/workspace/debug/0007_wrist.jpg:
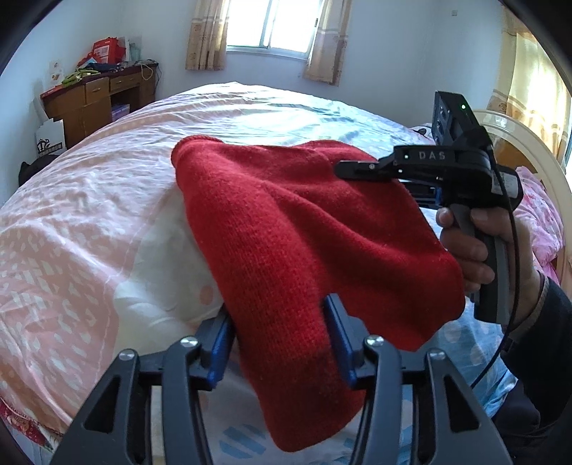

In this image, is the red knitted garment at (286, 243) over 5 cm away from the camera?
yes

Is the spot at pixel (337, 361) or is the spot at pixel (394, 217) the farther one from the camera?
the spot at pixel (394, 217)

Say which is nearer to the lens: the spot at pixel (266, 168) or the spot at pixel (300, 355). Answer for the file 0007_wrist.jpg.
the spot at pixel (300, 355)

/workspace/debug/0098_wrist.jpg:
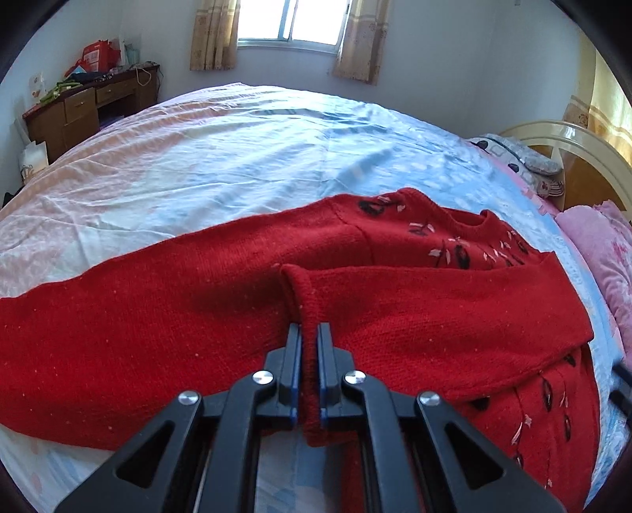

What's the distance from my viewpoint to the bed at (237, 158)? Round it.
roughly 27 cm

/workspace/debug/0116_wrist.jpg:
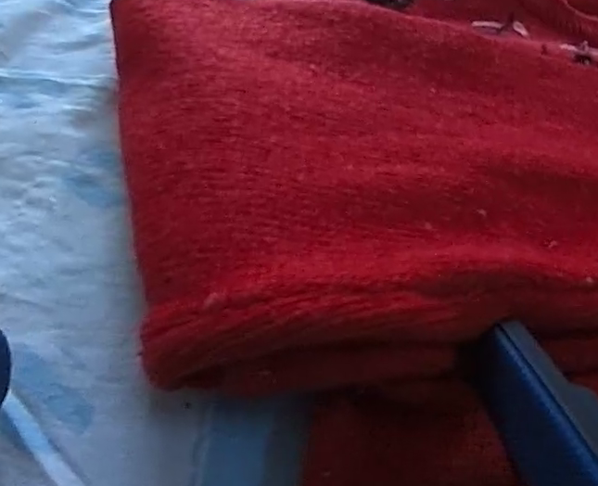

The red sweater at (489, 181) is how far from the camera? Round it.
roughly 14 cm

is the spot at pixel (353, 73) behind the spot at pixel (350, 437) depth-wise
yes

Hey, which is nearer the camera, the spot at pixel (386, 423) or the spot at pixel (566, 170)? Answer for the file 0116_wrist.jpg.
the spot at pixel (386, 423)

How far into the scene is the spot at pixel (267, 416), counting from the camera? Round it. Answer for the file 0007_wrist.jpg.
roughly 9 cm

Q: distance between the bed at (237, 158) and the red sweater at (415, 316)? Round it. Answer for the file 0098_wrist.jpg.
roughly 27 cm

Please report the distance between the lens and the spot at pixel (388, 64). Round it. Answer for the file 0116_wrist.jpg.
roughly 17 cm

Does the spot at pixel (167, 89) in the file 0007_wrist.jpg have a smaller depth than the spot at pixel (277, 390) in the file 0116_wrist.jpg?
no

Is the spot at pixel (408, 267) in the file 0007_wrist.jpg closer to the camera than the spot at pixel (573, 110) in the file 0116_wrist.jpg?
yes

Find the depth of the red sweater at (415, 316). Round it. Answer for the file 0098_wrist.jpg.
roughly 14 cm

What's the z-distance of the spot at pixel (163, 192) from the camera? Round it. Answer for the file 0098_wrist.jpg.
roughly 21 cm

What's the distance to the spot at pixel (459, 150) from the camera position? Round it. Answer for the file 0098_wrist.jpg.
roughly 66 cm

